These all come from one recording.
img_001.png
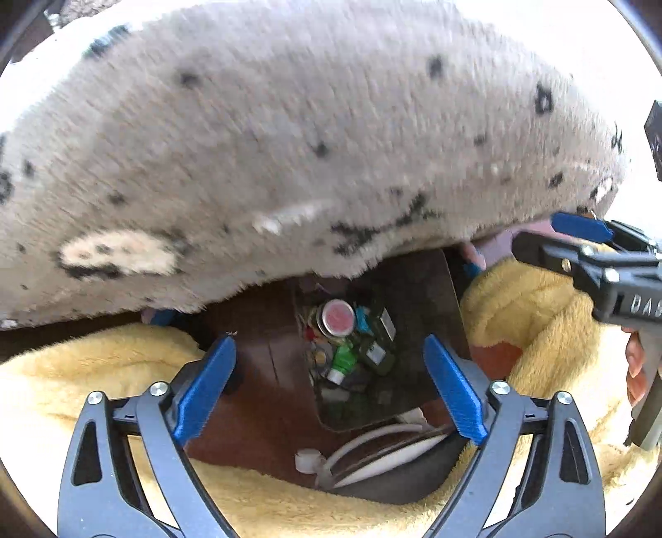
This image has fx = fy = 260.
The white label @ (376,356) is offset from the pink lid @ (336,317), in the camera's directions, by 7.3 cm right, 7.4 cm down and 0.7 cm forward.
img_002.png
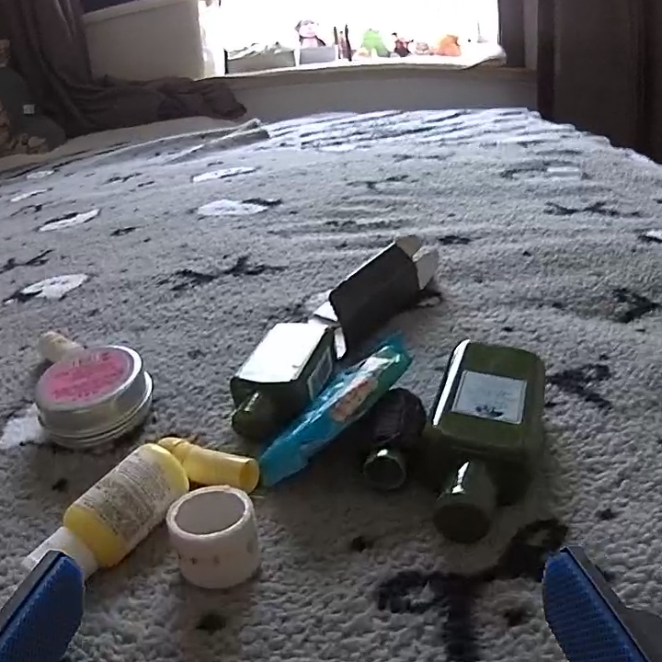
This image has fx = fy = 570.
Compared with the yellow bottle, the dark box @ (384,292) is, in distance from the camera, farther.
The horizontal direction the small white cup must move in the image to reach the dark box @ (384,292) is right.
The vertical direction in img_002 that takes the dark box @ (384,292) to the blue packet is down.
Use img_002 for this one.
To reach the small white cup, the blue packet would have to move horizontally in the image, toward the left.
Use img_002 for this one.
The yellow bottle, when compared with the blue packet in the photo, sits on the left.
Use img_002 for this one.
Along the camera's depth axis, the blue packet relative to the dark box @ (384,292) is closer.
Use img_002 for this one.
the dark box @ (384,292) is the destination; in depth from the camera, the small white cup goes farther
